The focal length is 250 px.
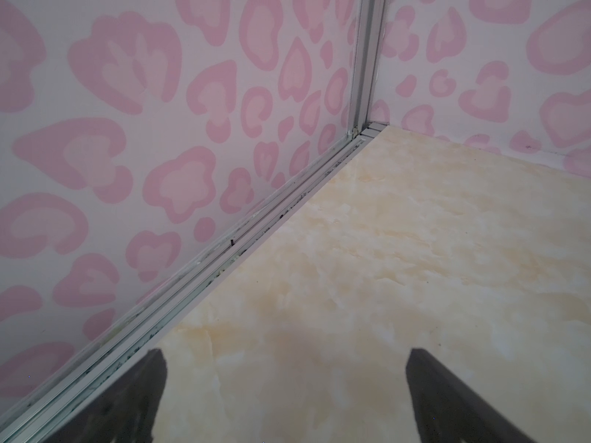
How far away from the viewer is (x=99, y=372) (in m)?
0.215

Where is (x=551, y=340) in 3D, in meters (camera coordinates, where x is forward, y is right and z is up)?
(0.207, 0.204, -0.088)

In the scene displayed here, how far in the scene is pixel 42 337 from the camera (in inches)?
8.71

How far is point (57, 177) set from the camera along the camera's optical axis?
18.7 centimetres

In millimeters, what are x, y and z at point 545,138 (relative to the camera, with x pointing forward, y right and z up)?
(373, 359, 111)

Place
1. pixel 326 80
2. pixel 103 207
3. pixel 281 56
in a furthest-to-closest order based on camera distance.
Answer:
pixel 326 80
pixel 281 56
pixel 103 207

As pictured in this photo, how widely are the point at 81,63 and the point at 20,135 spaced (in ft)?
0.209

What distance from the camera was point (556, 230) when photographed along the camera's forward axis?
282 millimetres

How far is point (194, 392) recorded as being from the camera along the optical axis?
0.189m

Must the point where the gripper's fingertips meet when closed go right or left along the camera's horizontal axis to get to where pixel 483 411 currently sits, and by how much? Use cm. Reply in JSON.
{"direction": "right", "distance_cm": 5.3}

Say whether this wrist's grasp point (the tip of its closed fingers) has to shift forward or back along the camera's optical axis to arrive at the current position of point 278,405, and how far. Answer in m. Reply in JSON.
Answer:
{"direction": "forward", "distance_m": 0.088}

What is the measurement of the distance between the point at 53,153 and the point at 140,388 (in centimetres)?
19.7

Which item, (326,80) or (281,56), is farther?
(326,80)

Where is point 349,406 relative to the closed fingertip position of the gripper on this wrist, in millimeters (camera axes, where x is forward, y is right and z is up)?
(86, 43, -74)

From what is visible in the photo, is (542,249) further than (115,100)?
Yes

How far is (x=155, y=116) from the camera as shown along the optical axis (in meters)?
0.227

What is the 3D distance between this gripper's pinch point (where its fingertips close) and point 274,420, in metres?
0.116

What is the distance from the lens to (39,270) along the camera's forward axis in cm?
20.1

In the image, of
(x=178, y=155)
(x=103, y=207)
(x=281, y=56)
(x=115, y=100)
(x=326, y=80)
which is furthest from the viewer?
(x=326, y=80)

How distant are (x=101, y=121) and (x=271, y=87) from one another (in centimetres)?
19.9

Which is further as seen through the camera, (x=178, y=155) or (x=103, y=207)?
(x=178, y=155)

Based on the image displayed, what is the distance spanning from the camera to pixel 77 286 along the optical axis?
0.229 metres

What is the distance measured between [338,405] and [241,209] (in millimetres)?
260

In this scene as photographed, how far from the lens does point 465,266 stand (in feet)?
0.837

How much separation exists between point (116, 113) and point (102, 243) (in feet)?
0.379

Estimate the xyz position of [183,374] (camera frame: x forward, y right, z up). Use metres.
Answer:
(0.197, -0.091, -0.116)

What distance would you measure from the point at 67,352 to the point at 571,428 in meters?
0.420
